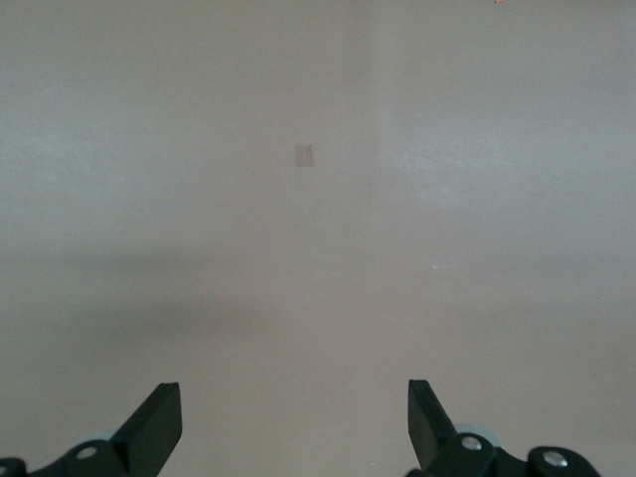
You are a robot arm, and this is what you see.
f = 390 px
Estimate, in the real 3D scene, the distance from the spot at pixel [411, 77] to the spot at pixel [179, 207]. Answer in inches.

~14.4in

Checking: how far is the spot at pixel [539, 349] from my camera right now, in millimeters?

~580mm

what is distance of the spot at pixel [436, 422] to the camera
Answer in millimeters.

~116mm

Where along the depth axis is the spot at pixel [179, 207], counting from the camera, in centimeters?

~53.1cm

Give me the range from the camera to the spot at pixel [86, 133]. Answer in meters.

~0.513m

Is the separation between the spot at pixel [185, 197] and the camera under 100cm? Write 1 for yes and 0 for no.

1

